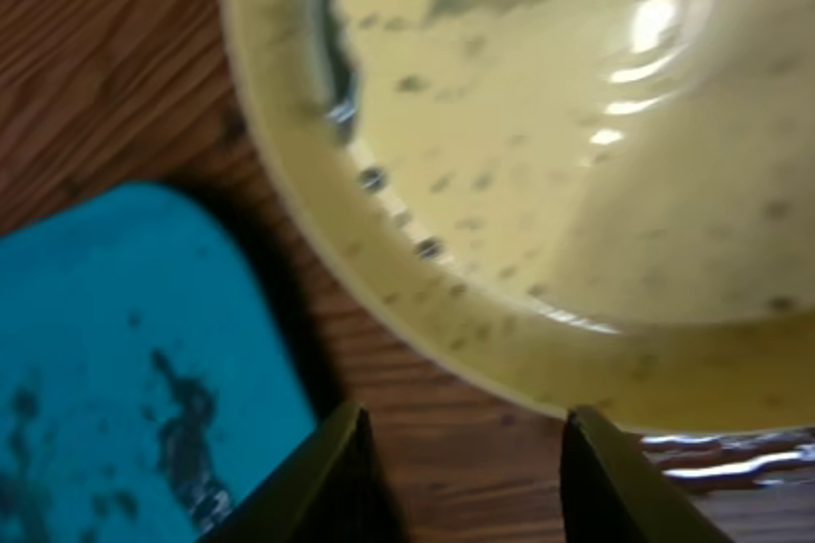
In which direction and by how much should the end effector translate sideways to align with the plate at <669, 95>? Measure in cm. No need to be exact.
right 4
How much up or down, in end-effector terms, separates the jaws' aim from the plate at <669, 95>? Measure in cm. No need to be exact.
up 4
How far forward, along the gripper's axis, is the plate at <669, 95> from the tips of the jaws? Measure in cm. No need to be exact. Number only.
6
